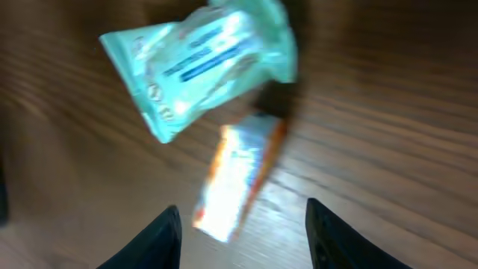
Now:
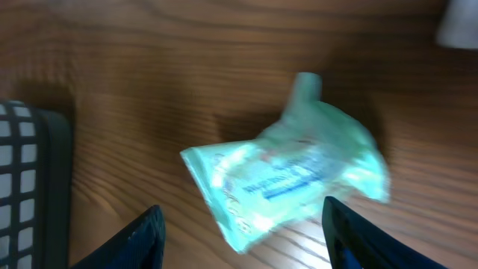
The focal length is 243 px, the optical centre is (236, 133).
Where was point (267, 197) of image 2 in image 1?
[186, 79]
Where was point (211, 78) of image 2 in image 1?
out of view
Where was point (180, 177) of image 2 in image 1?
[110, 75]
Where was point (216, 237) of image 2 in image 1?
[149, 136]
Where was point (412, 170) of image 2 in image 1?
[329, 61]
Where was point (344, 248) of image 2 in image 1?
on the gripper
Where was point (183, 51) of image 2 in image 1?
out of view
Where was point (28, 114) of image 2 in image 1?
out of view
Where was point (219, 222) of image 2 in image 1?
[144, 113]
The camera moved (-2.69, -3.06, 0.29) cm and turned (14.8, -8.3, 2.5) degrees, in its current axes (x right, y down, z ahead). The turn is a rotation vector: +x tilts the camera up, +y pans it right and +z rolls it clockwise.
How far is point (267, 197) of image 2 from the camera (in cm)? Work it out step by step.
In image 1: (186, 79)
Lens distortion: small
With the camera's turn undone = (186, 79) rotated by (-14.8, 8.3, -2.5) degrees = (222, 145)
Shift in y = 145 - 197 = -52 px
Pixels from centre = 145 - 133 = 12 px
Depth = (focal length * move down - pixels from centre * move ahead) / shift = (243 * (-3.06) - 12 * 0.29) / (-52) = (-743.58 - 3.48) / (-52) = -747.06 / (-52) = 14.4 cm
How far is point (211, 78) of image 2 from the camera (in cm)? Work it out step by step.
In image 1: out of view, so can't triangulate
Depth by eye ~ 20.8 cm
